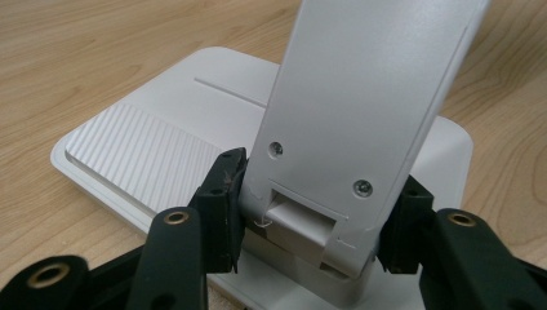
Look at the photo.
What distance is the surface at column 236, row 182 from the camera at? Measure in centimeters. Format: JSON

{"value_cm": 8.0}

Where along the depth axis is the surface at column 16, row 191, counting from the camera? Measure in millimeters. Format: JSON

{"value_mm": 139}

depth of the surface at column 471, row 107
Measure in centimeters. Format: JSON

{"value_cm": 16.1}

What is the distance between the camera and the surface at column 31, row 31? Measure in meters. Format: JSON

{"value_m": 0.245}

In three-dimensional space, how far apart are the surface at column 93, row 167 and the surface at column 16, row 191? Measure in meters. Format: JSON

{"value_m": 0.058}

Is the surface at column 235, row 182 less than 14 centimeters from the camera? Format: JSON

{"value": true}

